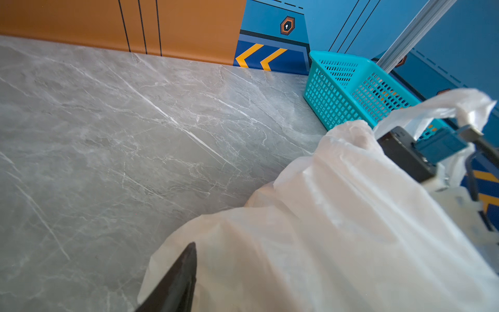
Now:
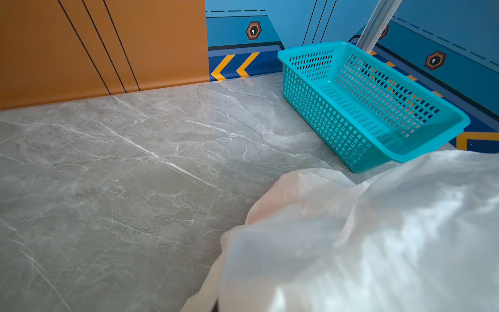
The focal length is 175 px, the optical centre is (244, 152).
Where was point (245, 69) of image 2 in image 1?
[269, 63]
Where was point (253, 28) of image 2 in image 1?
[288, 23]
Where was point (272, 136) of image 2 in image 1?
[291, 130]
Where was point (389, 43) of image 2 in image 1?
[404, 72]
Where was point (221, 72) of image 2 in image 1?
[245, 59]
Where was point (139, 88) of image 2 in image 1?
[161, 53]
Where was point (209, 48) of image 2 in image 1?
[241, 31]
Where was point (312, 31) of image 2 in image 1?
[339, 42]
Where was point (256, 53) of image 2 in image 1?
[284, 49]
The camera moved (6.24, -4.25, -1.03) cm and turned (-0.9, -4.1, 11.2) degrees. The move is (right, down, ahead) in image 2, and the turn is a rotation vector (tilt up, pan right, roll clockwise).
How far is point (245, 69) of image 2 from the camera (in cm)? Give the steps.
Same point in image 1: (269, 63)
Lens distortion: small, but non-square pixels can throw off triangulation
Depth: about 57.4 cm
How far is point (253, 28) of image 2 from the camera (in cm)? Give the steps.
Same point in image 1: (288, 23)
Lens distortion: small, but non-square pixels can throw off triangulation
Depth: about 49.1 cm
